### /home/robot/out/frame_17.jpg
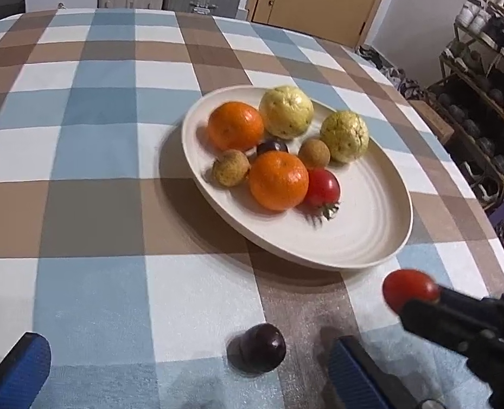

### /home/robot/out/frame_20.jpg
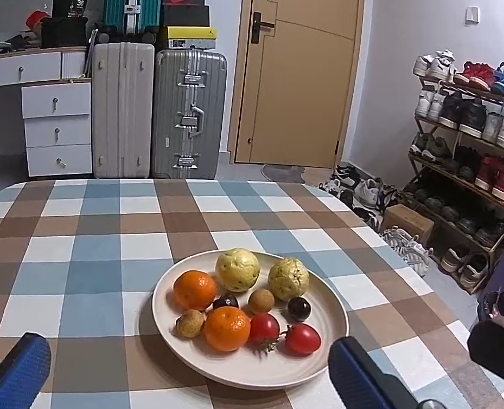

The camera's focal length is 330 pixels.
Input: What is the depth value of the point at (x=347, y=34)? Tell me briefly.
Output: The point at (x=347, y=34) is at a depth of 2.298 m.
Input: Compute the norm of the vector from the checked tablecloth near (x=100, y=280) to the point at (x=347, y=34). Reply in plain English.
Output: Straight-line distance, the checked tablecloth near (x=100, y=280) to the point at (x=347, y=34): 2.595 m.
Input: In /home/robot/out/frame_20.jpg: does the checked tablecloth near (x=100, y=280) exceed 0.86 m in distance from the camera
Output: no
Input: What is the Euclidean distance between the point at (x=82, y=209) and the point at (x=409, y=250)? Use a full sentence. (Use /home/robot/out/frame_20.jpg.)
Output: A straight line from the point at (x=82, y=209) to the point at (x=409, y=250) would be 1.326 m long.
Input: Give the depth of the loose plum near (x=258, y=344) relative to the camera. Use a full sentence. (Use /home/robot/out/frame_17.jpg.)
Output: The estimated depth of the loose plum near (x=258, y=344) from the camera is 0.155 m.
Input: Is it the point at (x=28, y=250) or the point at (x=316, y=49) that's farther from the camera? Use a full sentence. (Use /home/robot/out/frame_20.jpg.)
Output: Comparing how far the point at (x=28, y=250) and the point at (x=316, y=49) are from the camera, the farther is the point at (x=316, y=49).
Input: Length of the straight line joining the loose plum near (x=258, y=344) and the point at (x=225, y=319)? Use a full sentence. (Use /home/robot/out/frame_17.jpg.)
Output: The distance separating the loose plum near (x=258, y=344) and the point at (x=225, y=319) is roughly 0.031 m.
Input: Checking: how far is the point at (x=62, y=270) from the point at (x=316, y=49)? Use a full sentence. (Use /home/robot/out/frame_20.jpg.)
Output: The estimated distance from the point at (x=316, y=49) to the point at (x=62, y=270) is 2.394 m.
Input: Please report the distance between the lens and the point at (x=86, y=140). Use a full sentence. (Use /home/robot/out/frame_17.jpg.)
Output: The point at (x=86, y=140) has a depth from the camera of 0.237 m.
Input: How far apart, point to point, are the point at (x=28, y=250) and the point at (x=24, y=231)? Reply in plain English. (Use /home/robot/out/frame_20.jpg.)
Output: Straight-line distance, the point at (x=28, y=250) to the point at (x=24, y=231): 0.058 m.
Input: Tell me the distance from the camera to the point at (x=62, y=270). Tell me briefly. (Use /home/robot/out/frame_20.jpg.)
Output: The point at (x=62, y=270) is at a depth of 0.345 m.
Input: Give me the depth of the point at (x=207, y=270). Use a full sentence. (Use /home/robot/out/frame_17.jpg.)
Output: Looking through the camera, the point at (x=207, y=270) is about 0.196 m away.
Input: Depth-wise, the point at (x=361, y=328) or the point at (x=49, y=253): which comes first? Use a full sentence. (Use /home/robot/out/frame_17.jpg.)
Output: Between the point at (x=361, y=328) and the point at (x=49, y=253), the lens is nearest to the point at (x=49, y=253).
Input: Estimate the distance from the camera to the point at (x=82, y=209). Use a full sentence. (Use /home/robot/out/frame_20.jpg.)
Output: The camera is separated from the point at (x=82, y=209) by 0.487 m.
